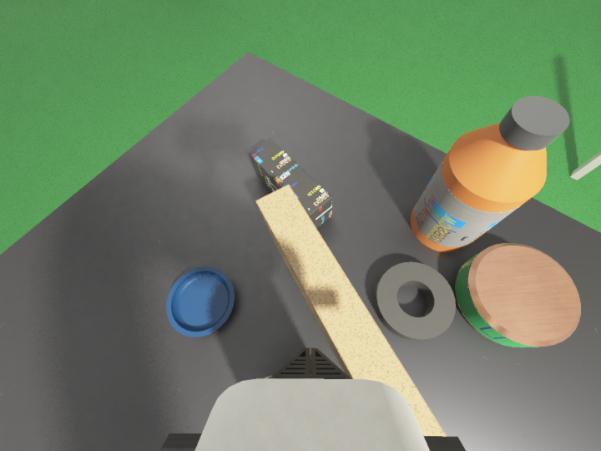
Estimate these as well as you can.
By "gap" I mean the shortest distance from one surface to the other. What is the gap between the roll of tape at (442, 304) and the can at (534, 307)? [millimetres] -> 8
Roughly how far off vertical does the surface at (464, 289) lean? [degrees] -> 0
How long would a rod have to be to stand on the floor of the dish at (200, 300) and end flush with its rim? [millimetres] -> 8
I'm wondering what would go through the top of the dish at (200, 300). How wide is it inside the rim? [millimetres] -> 57
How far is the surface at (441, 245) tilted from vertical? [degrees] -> 0
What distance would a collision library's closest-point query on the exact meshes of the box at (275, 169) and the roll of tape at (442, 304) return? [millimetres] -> 82
